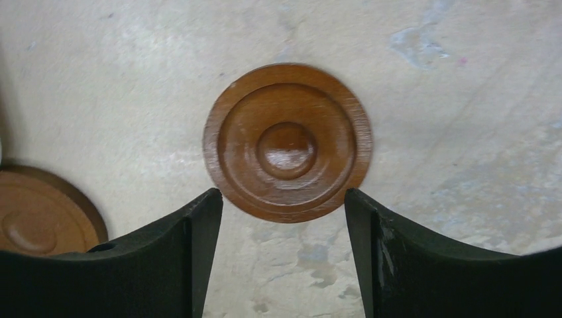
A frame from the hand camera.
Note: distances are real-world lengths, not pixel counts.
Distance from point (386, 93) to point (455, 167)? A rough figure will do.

approx 8 centimeters

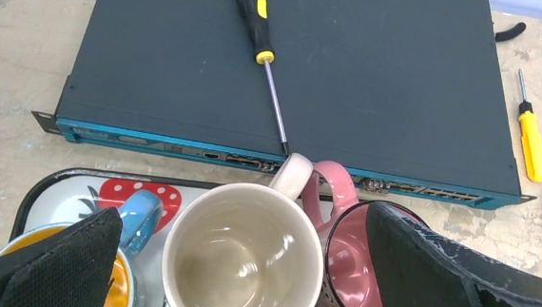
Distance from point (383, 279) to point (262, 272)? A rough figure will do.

approx 23 centimeters

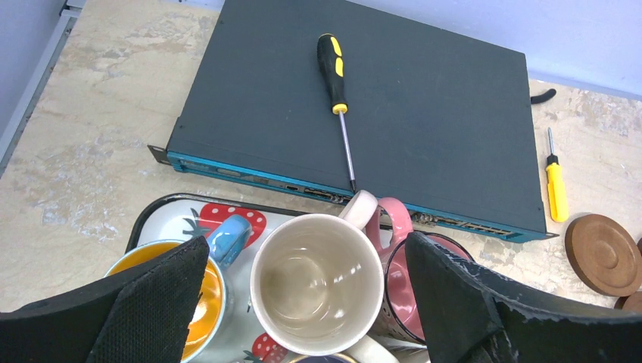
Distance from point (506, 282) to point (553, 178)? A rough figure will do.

approx 46 centimeters

